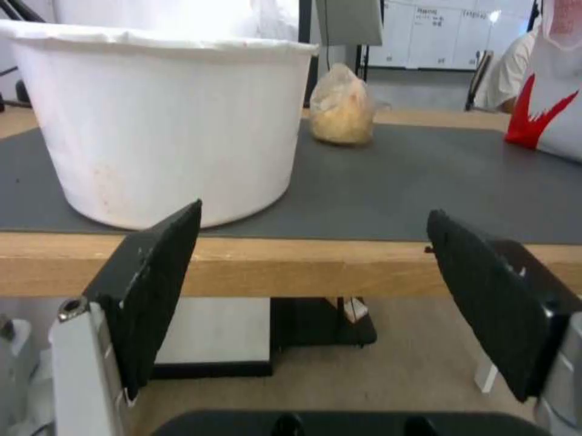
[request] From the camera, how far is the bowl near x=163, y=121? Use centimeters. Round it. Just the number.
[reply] 16
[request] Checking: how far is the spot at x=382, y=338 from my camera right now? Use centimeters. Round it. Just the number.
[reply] 131
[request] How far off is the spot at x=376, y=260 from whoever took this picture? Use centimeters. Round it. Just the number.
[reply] 19
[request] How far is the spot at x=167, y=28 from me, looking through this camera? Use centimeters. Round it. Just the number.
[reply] 75
